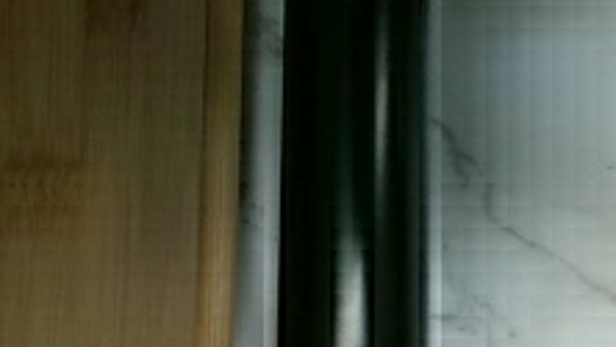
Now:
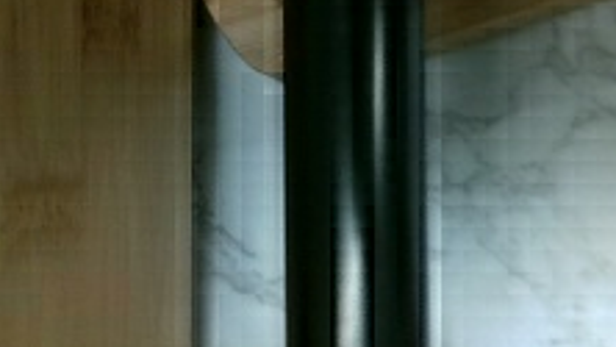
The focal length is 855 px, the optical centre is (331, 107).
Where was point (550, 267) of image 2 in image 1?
out of view
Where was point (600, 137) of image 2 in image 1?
out of view
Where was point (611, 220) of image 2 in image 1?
out of view
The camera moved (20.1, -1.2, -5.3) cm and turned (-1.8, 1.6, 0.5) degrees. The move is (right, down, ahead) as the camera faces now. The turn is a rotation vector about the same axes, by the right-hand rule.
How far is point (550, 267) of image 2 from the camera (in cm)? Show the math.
In image 1: out of view, so can't triangulate
Estimated depth ≈ 20.3 cm
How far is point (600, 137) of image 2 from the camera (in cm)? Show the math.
In image 1: out of view, so can't triangulate
Estimated depth ≈ 20.2 cm
